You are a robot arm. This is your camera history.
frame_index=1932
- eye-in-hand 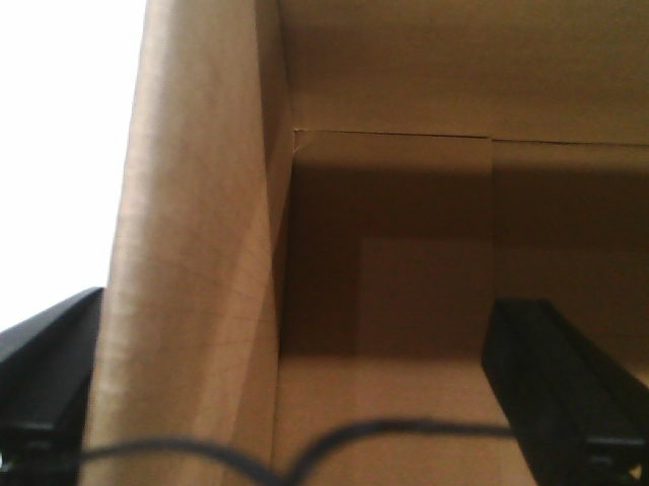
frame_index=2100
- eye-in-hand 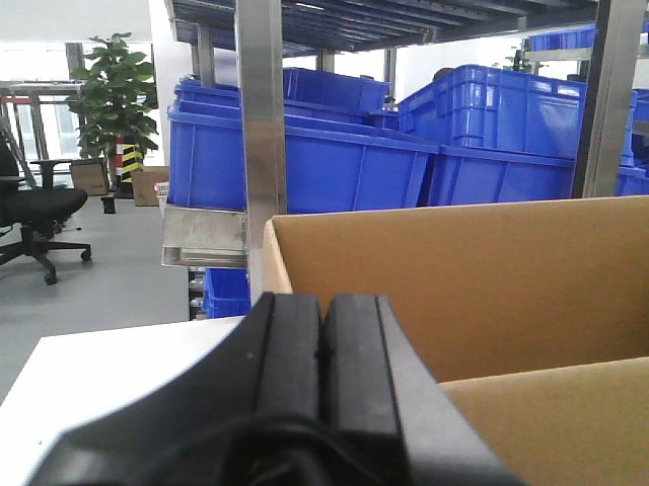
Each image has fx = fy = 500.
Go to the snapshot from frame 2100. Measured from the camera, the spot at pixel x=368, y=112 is 130 centimeters away.
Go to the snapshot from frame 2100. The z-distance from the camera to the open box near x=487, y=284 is 52 centimeters.
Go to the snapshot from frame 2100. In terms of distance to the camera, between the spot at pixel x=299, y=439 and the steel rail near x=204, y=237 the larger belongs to the steel rail near x=204, y=237.
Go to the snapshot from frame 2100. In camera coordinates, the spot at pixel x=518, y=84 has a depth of 97 centimeters.
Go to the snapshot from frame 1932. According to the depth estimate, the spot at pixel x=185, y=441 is 11 centimeters from the camera.
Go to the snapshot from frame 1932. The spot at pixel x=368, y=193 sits 33 centimeters from the camera.
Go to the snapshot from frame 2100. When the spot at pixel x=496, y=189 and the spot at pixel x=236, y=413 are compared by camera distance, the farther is the spot at pixel x=496, y=189.
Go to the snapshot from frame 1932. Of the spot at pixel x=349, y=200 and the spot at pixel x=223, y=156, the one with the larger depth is the spot at pixel x=349, y=200.
